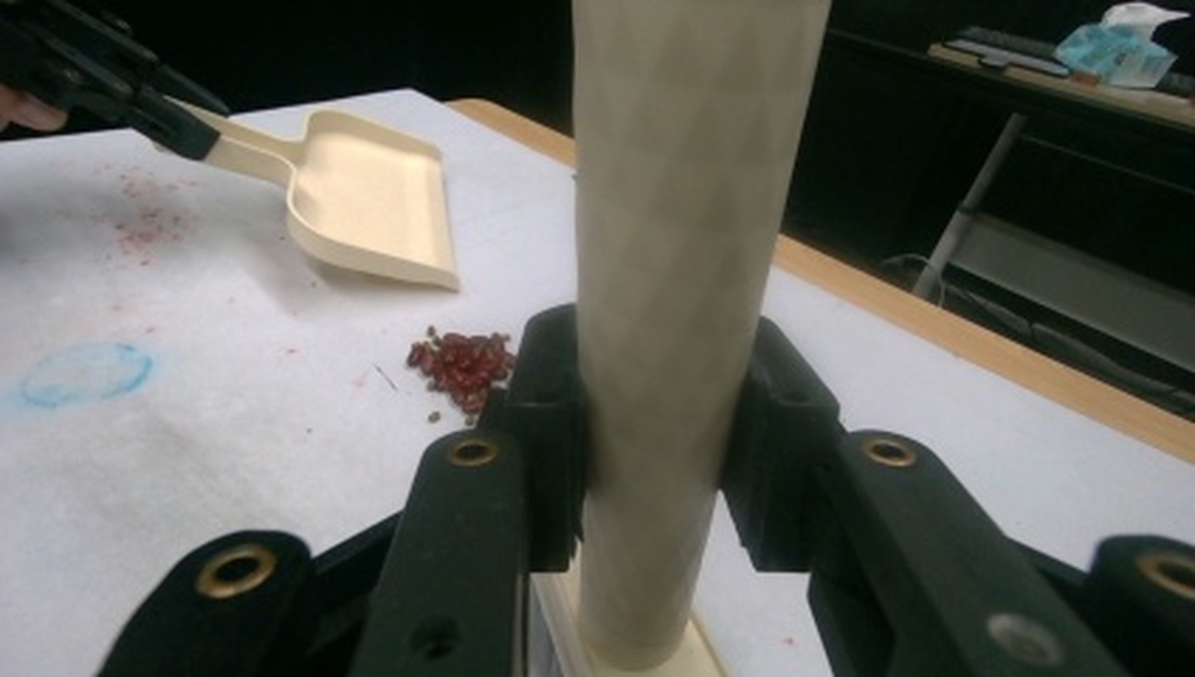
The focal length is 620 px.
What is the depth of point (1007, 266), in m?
1.515
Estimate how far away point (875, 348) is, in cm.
39.8
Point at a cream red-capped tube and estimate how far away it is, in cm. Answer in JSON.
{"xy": [694, 66], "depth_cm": 5.6}
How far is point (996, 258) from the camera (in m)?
1.525
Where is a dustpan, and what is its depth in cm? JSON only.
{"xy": [359, 176], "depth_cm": 44.2}
